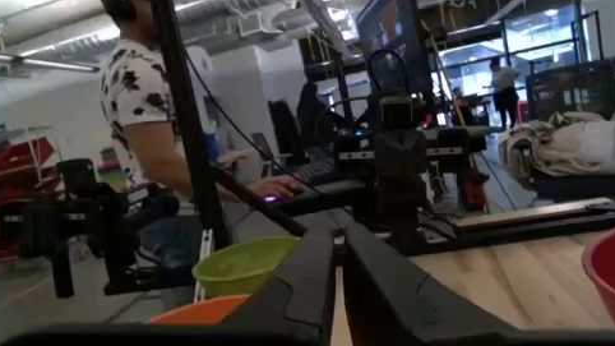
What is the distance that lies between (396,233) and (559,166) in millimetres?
1798

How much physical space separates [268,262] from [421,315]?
65.2cm

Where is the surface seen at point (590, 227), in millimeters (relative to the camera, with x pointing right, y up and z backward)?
(465, -90, -692)

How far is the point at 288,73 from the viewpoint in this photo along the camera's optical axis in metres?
5.616

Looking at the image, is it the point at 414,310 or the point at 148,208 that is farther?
the point at 148,208

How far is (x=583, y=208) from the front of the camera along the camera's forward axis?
0.749m

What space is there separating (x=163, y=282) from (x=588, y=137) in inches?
86.10

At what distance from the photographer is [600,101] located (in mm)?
2324

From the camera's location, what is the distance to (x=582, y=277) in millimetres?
542

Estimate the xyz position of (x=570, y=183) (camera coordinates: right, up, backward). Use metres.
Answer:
(1.305, -0.050, -2.080)

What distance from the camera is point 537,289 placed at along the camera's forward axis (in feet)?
1.756

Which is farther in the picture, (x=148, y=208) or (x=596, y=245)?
(x=148, y=208)

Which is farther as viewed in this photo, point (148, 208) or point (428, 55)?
point (428, 55)

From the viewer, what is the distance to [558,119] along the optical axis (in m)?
2.321

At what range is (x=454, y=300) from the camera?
0.067 metres

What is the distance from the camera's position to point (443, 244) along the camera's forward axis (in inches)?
29.06

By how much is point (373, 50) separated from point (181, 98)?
967 millimetres

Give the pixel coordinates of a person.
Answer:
[147, 105]
